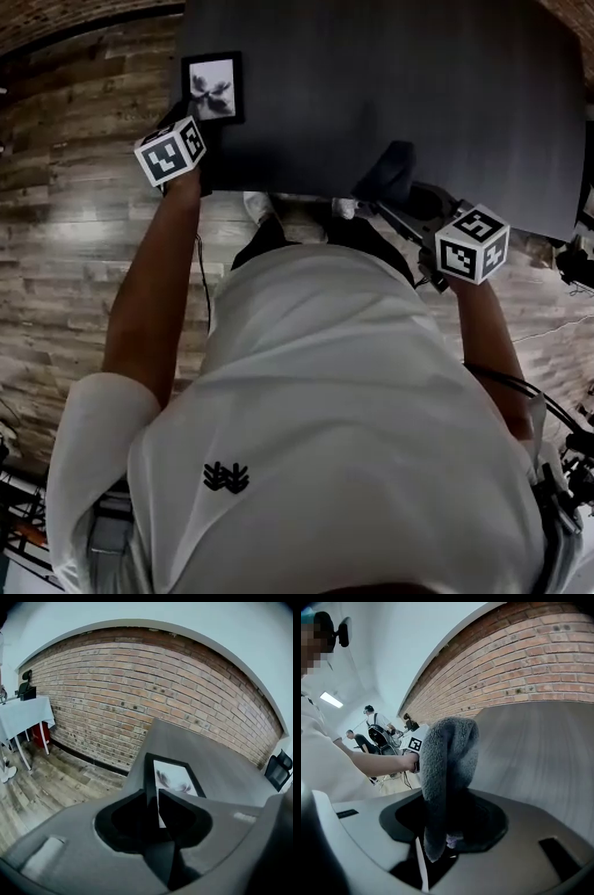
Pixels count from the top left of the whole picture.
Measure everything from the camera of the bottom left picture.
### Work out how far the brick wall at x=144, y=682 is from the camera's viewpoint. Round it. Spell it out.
fifty-six centimetres

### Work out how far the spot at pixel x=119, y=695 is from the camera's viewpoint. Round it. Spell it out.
sixty-three centimetres

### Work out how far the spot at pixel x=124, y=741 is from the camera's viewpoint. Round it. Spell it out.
eighty-three centimetres

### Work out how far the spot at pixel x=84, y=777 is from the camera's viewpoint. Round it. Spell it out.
ninety centimetres

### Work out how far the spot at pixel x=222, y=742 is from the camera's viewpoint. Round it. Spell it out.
sixty-seven centimetres

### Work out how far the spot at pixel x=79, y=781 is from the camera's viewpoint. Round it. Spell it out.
eighty-four centimetres

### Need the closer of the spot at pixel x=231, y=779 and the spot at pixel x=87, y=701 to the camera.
the spot at pixel x=231, y=779

